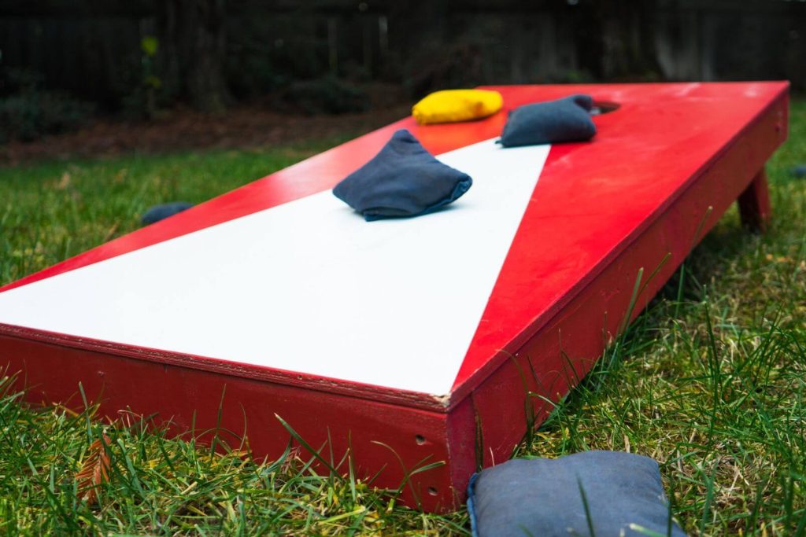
In terms of distance to the camera, which is greater: the yellow bean bag at (456, 105) or the navy blue bean bag at (402, 182)?
the yellow bean bag
What depth does the camera see the surface at (195, 373) at?
1.47 meters
what is distance of the surface at (546, 284) to the camera
1.52 meters
In the actual world, the surface at (546, 284) is how far from the yellow bean bag at (456, 105)?
0.87 meters
I want to know how far the surface at (241, 350) is from the camera.
1.46 meters
